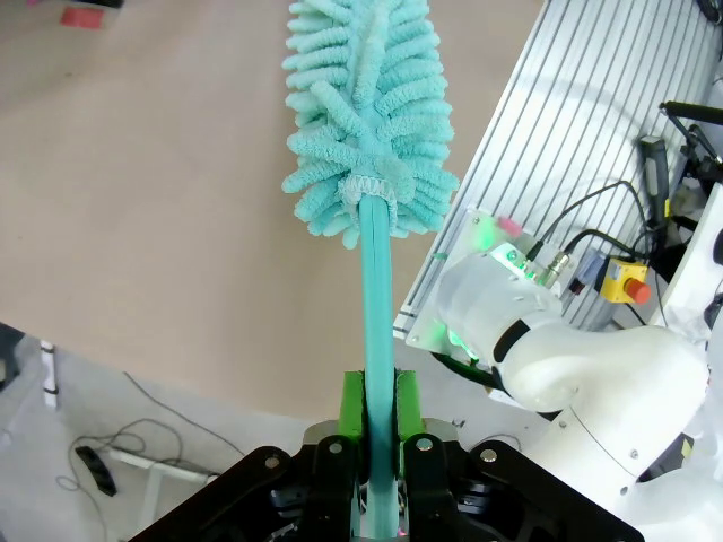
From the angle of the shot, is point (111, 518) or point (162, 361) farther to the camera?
point (111, 518)

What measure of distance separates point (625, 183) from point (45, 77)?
0.851m

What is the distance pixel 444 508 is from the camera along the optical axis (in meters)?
0.079

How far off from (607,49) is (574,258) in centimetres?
36.6

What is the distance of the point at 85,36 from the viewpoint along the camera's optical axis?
284mm

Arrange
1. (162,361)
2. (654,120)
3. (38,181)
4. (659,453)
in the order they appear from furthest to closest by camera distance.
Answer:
(654,120), (162,361), (38,181), (659,453)

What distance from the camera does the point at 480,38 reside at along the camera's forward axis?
360mm

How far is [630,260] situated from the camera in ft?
2.140

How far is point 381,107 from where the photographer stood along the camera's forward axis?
129mm

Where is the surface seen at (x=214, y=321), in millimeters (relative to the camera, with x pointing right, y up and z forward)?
(-170, -48, 433)

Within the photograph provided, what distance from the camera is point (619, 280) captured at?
63.6cm

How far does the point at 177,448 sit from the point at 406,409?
1.877m

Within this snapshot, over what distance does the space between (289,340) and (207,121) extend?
0.833ft

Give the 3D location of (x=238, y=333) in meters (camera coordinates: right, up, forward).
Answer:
(-0.145, -0.062, 0.444)

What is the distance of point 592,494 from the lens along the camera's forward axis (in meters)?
0.292

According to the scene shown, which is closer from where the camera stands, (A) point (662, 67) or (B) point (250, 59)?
(B) point (250, 59)

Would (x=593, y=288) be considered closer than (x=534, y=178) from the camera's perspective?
No

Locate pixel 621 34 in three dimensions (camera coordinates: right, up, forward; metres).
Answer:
(0.424, 0.407, 0.503)

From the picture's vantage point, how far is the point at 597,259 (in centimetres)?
65.6

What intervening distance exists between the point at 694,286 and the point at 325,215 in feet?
2.641

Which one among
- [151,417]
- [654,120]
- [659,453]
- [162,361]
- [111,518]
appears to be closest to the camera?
[659,453]

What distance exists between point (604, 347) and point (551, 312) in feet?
0.430

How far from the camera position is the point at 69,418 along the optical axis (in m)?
1.469
